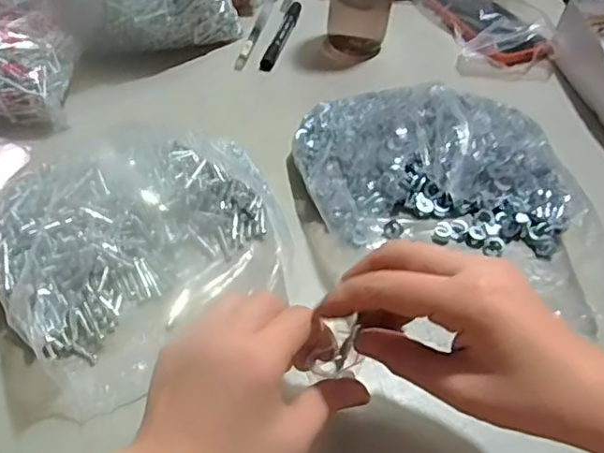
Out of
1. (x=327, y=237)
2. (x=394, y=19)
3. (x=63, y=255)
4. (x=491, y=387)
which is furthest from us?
(x=394, y=19)

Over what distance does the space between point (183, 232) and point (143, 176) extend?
5.5cm

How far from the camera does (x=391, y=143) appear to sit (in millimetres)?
497

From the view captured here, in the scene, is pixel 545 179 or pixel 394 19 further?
pixel 394 19

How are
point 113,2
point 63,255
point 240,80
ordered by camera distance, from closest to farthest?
point 63,255 < point 113,2 < point 240,80

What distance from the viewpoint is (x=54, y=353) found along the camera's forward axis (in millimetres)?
370

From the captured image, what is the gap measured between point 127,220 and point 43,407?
5.78 inches

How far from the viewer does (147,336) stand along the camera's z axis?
395 mm

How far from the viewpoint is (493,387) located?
270mm

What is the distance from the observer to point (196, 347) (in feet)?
0.998

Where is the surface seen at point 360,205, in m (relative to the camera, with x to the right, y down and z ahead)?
(0.047, -0.017, 0.483)

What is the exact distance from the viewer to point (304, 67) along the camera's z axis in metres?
0.638

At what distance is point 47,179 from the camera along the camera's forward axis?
42.8 cm

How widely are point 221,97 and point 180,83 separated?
0.045 meters

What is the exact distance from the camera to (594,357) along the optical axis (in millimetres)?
283

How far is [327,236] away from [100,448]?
227mm

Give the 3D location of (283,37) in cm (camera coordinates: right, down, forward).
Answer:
(-2.1, -21.1, 65.2)

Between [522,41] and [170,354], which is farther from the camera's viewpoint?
[522,41]

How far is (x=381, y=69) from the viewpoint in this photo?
661 millimetres

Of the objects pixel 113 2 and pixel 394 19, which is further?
pixel 394 19

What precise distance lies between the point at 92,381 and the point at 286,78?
1.258ft

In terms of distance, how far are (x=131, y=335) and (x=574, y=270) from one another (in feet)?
1.123

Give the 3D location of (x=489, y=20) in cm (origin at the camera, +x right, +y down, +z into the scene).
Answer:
(20.6, -22.8, 65.7)
